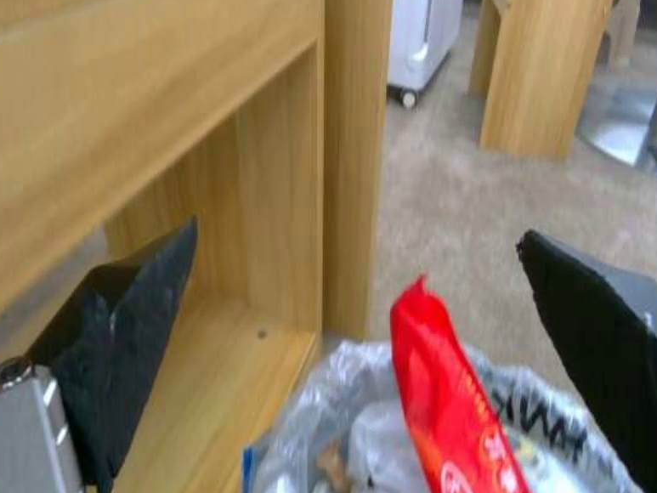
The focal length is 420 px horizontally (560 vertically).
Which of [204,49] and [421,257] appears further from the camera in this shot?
[421,257]

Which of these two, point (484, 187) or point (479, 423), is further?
point (484, 187)

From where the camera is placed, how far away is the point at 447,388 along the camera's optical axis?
0.974 feet

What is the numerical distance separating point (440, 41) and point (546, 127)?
0.45 m

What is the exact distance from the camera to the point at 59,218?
0.688 feet

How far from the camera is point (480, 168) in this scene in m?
1.13

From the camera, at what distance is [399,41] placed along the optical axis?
1.28 metres

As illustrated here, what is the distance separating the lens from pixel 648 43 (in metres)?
1.83

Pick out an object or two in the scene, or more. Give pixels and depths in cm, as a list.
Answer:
- long red wrapper [452, 412]: 28.9 cm

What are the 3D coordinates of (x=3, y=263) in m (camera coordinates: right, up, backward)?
(-0.149, -0.006, -0.188)

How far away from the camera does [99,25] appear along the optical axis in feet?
0.71

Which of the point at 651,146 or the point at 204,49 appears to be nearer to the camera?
the point at 204,49

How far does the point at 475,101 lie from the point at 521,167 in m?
0.38

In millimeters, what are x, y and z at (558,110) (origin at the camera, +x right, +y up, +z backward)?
(620, 276, -1110)

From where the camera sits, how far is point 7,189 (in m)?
0.18

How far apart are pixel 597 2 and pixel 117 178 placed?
3.749ft

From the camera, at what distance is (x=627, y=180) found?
3.559 ft

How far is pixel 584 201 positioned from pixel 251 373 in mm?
896
